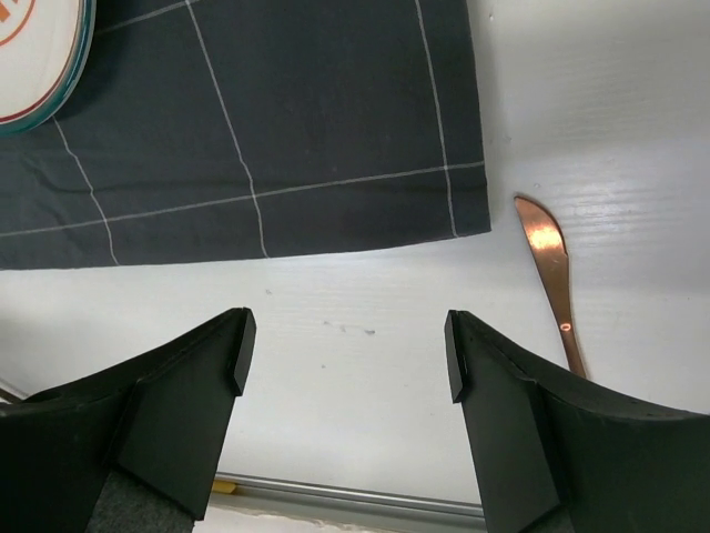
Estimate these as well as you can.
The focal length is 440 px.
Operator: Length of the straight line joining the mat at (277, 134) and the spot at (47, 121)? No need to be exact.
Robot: 13 cm
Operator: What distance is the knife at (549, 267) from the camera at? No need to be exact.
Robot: 21 cm
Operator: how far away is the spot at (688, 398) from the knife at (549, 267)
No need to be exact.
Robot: 11 cm
